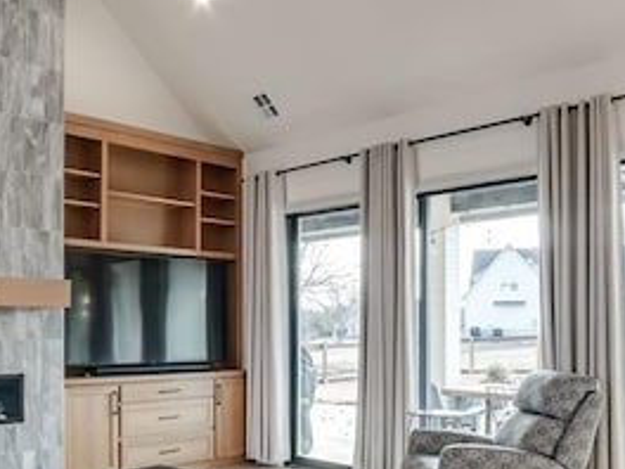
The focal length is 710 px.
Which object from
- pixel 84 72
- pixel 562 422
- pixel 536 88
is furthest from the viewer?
pixel 84 72

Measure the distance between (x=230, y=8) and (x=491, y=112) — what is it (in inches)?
79.4

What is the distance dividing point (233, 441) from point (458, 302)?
2.44 metres

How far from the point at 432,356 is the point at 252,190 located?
225 cm

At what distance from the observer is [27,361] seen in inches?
189

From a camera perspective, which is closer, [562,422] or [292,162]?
[562,422]

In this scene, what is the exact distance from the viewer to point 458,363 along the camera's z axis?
517cm

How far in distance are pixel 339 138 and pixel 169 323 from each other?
209 centimetres

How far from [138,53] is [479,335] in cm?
369

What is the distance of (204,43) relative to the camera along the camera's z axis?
5729 mm

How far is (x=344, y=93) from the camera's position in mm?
5442

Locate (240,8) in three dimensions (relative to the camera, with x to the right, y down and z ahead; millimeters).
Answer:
(-527, -1593, 5286)

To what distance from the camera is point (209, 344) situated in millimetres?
6255

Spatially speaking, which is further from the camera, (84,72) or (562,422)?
(84,72)

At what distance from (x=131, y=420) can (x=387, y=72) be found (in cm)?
326

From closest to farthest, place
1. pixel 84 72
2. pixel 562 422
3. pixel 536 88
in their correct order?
pixel 562 422, pixel 536 88, pixel 84 72

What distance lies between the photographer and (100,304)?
5.54m

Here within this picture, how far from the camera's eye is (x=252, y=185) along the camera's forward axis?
6.40 metres

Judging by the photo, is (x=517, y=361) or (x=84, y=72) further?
(x=84, y=72)

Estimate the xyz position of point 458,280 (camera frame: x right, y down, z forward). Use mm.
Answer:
(1058, 356, 5198)

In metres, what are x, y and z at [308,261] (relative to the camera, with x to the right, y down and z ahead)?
(-0.04, 0.26, 6.26)

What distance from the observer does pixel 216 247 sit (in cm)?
658

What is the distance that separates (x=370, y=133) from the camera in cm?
554
